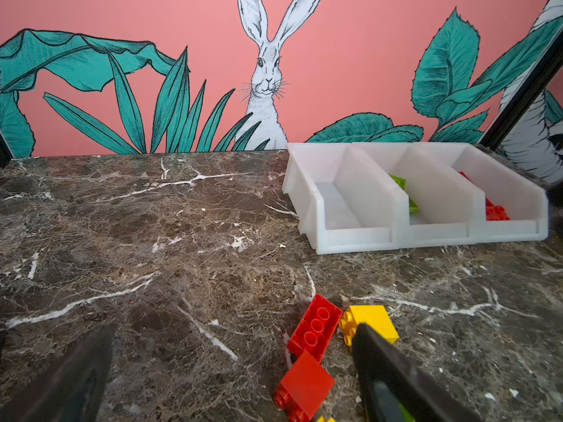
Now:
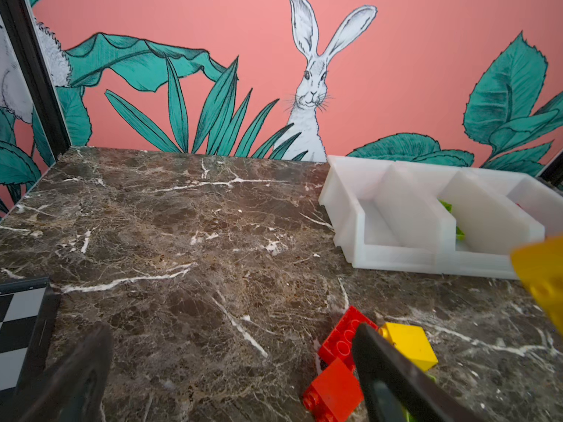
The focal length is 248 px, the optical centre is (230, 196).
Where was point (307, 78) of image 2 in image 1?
[261, 65]
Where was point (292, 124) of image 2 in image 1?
[251, 114]
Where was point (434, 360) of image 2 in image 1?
[396, 336]
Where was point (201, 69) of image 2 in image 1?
[149, 63]
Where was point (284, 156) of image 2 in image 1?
[247, 147]
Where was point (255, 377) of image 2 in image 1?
[226, 384]
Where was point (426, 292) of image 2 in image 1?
[386, 268]
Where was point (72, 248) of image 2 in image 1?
[17, 275]
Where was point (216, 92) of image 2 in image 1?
[168, 87]
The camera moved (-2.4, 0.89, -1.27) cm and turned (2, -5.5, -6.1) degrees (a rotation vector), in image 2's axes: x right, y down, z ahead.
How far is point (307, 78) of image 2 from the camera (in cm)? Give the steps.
In image 1: (261, 65)
Lens distortion: small, but non-square pixels can throw off triangulation
Estimated depth ≈ 49.8 cm
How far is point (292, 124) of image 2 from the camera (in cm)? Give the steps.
In image 1: (251, 114)
Lens distortion: small
With the camera's turn undone = (251, 114) rotated by (-2, 5.5, 6.1) degrees = (283, 126)
Parallax in x = 283 - 292 = -9 px, too small to triangulate
Estimated depth ≈ 55.2 cm
